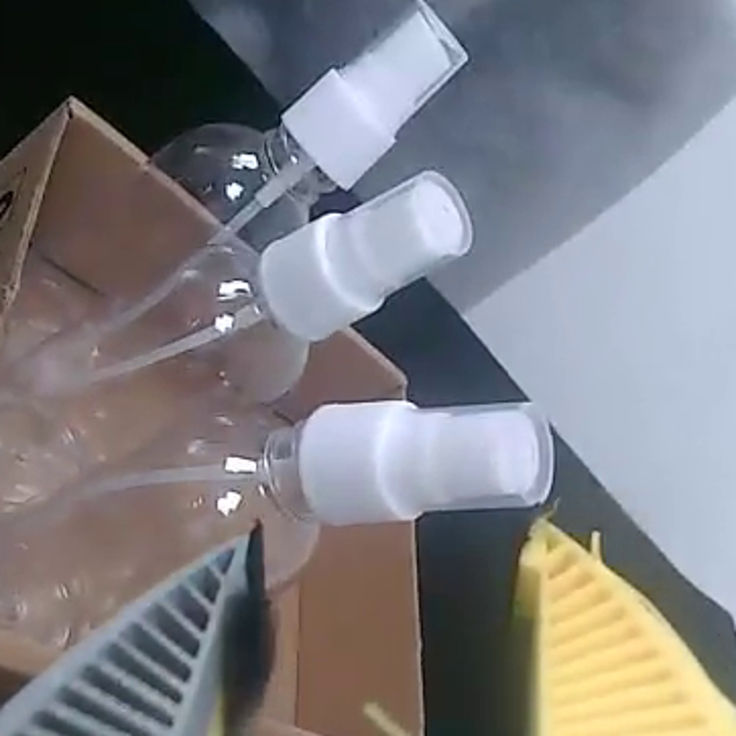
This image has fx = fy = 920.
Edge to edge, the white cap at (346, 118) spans 18 millimeters.
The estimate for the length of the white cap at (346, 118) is 44 millimeters.
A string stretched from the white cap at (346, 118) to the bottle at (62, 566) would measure 139 millimeters.
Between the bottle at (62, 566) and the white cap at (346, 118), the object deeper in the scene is the bottle.
